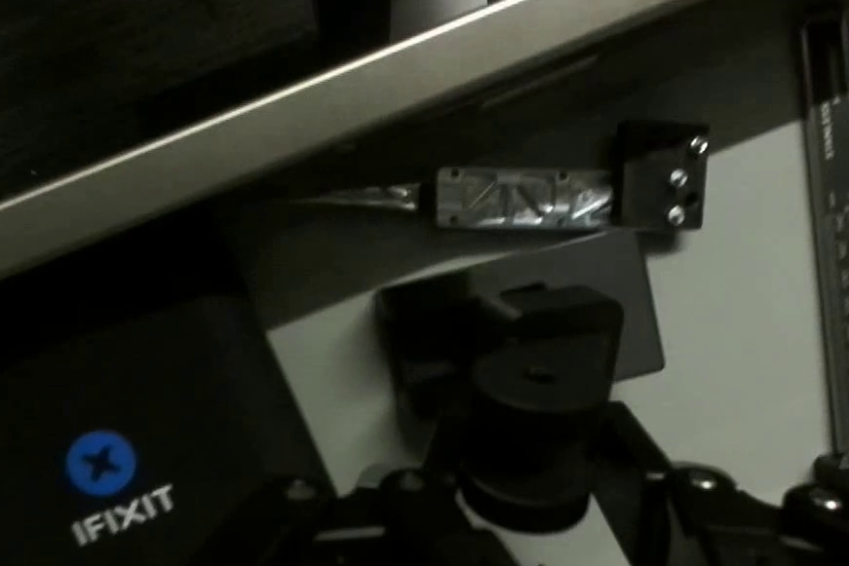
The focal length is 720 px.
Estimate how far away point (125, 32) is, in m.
1.003
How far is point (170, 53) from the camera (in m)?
1.009
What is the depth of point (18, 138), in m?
1.019
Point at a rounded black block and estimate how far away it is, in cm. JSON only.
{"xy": [542, 388], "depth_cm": 14.8}
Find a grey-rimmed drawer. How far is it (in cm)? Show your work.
Location: (212, 157)
Opposite edges: (216, 116), (242, 182)
Span in the image = sqrt((242 - 216)^2 + (182 - 116)^2) = 71 px
Real span ≈ 1.7 cm
Distance = focal length * real span / span in the image = 720 * 1.7 / 71 = 17.2 cm
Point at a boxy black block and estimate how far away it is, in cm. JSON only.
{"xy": [419, 335], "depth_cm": 23.1}
